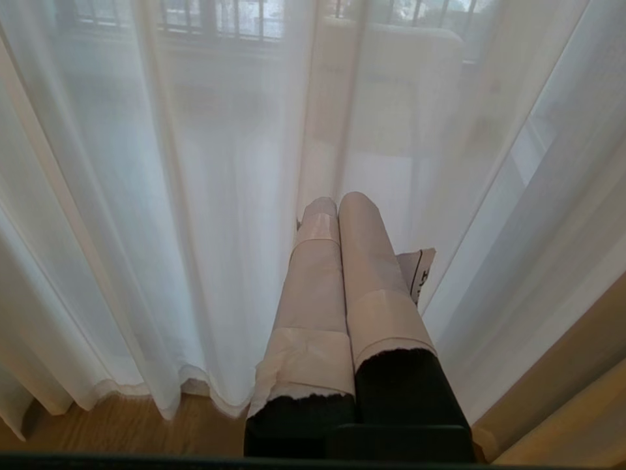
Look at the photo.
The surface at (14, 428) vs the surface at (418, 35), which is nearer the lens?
surface at (418, 35)
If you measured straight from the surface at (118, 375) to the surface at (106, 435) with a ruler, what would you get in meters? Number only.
0.158
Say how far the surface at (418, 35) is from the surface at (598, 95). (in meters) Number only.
0.217
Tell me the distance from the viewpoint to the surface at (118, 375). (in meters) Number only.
1.015
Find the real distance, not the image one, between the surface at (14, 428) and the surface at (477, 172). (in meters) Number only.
1.167
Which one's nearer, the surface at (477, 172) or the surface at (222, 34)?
surface at (222, 34)
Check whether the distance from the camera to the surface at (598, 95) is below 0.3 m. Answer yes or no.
No
